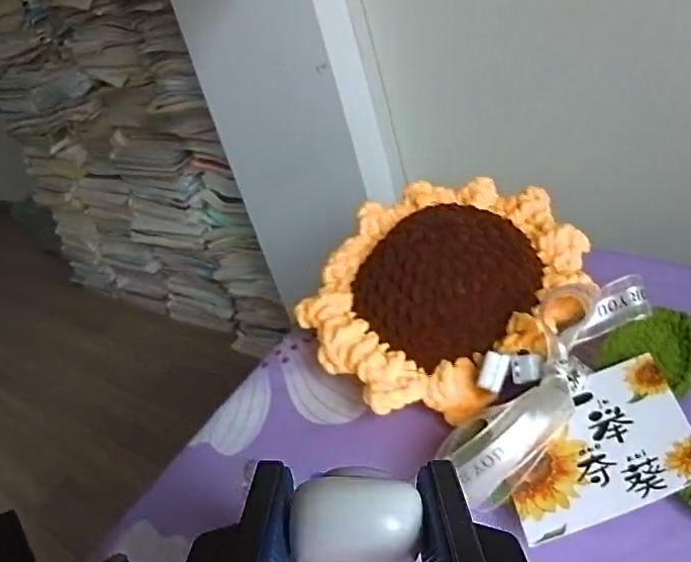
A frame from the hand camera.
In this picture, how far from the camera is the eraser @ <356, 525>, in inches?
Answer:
4 in.
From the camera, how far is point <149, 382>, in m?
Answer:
I'd estimate 1.33 m.
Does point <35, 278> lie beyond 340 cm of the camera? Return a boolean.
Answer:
False
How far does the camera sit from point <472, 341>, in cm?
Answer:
38 cm.
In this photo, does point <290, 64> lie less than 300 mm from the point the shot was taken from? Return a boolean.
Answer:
False
